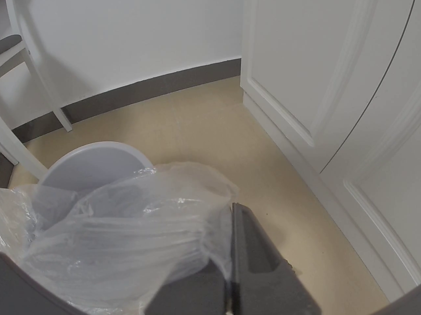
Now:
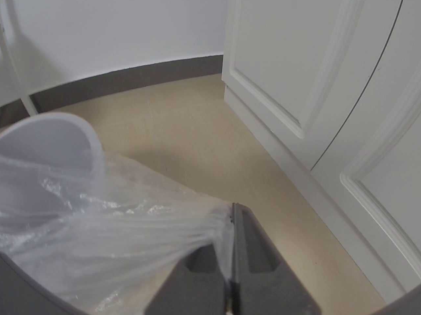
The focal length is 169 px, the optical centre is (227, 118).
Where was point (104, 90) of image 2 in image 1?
[131, 99]
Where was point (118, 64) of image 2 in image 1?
[143, 75]
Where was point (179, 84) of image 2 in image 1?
[200, 89]
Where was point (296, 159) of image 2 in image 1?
[307, 162]
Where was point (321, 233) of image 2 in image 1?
[328, 227]
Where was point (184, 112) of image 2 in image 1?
[207, 117]
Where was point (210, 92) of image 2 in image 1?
[230, 96]
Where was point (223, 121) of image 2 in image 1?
[243, 125]
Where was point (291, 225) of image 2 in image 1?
[302, 219]
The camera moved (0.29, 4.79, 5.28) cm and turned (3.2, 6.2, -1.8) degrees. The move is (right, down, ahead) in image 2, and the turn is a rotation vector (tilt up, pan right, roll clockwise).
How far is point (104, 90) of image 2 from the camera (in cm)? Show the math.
In image 1: (131, 99)
Lens distortion: too large to triangulate
Depth ≈ 56.1 cm
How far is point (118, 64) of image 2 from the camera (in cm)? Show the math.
In image 1: (143, 75)
Lens distortion: too large to triangulate
Depth ≈ 54.3 cm
